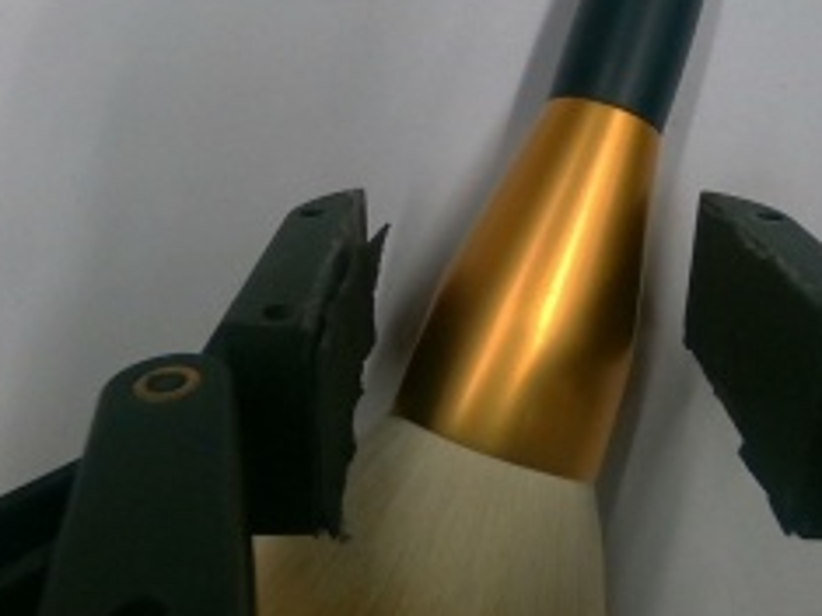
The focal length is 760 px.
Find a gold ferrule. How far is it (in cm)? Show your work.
Location: (519, 369)
Endpoints: (492, 452), (607, 107)
Span in pixels = √((607 - 492)² + (452 - 107)²) = 364 px
Actual span ≈ 4.6 cm
Depth = focal length × actual span / span in pixels = 760 × 4.6 / 364 = 9.6 cm
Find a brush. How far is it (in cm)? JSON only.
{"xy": [473, 544], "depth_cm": 8.3}
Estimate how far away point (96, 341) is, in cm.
12.1
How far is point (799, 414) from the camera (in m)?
0.070
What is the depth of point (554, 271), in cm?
9.5
